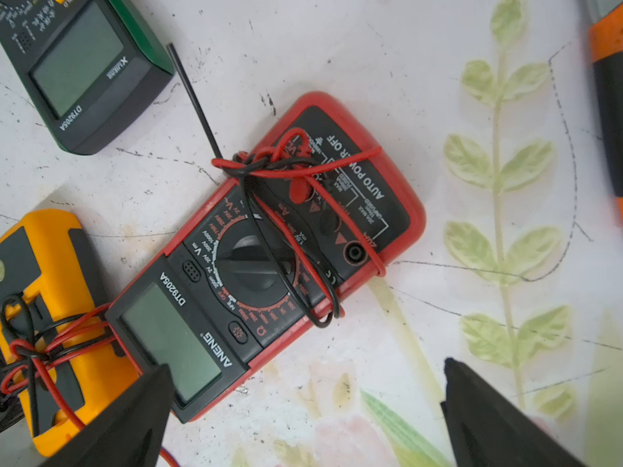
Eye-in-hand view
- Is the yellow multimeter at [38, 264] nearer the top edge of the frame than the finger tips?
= yes
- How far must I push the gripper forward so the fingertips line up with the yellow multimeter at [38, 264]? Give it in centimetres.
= 8
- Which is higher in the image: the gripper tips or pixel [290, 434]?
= the gripper tips
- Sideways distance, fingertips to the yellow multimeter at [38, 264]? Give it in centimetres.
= left: 16
